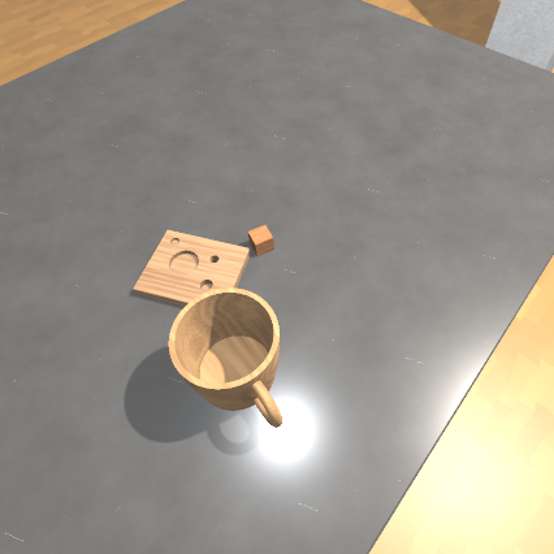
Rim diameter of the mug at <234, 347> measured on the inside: 0.085 metres
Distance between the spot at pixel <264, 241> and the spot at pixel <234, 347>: 0.132 metres
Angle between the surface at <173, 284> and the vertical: 90 degrees
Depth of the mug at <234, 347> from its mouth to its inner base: 0.079 metres
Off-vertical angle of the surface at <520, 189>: 90 degrees
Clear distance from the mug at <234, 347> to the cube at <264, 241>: 0.102 metres
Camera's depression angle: 57 degrees
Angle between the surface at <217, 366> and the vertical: 90 degrees
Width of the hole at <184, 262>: 0.035 metres
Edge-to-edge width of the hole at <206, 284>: 0.015 metres
